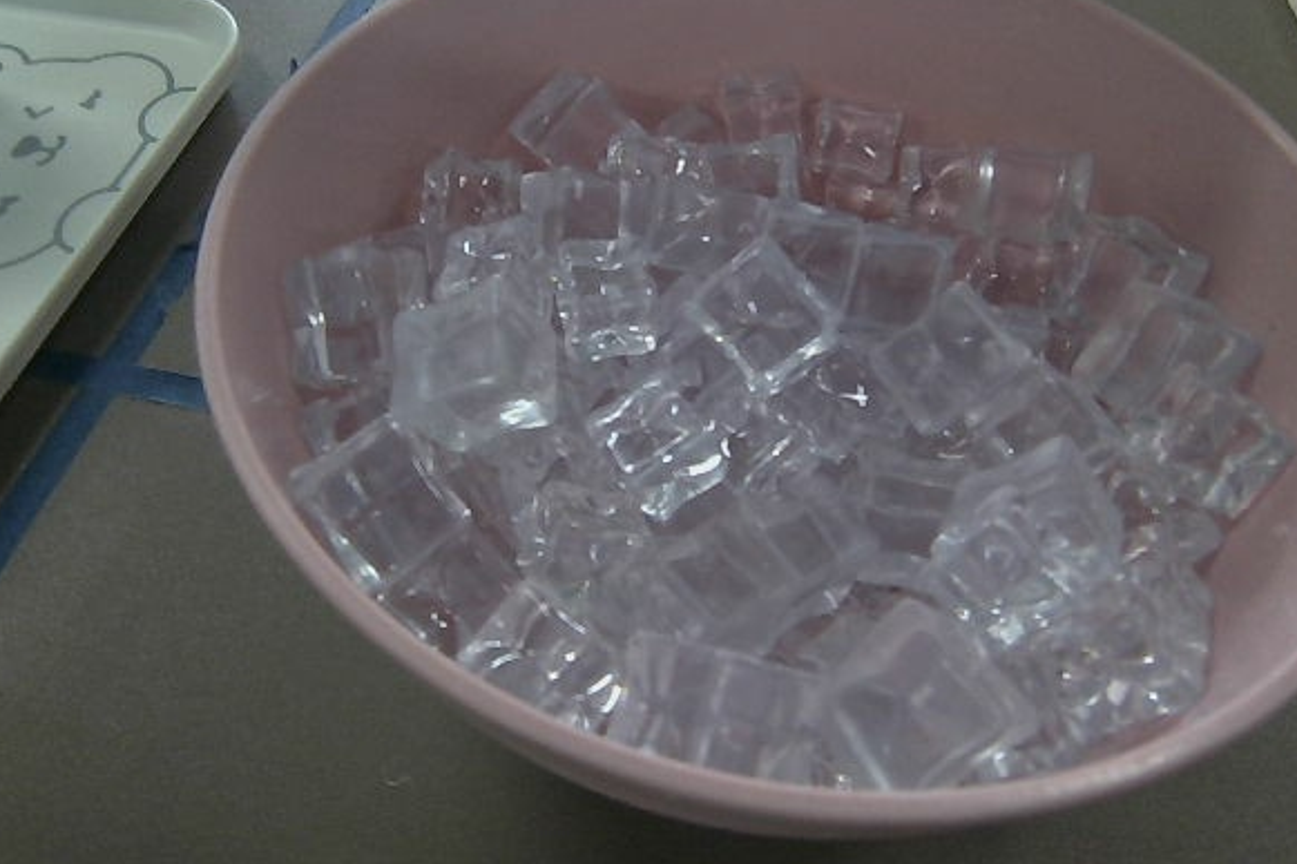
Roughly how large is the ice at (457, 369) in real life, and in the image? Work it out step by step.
Real size ≈ 3.2 cm
Edge pixels: (392, 391), (553, 339)
Apparent size = √((553 - 392)² + (391 - 339)²) = 169 px
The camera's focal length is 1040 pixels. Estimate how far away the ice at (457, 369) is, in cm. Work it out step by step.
Depth = focal length · real size / apparent size = 1040 · 3.2 / 169 = 19.7 cm
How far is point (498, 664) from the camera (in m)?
0.15
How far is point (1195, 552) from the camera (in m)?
0.18
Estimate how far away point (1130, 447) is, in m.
0.20
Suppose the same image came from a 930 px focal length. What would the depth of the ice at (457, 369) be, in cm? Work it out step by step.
Depth = focal length · real size / apparent size = 930 · 3.2 / 169 = 17.6 cm
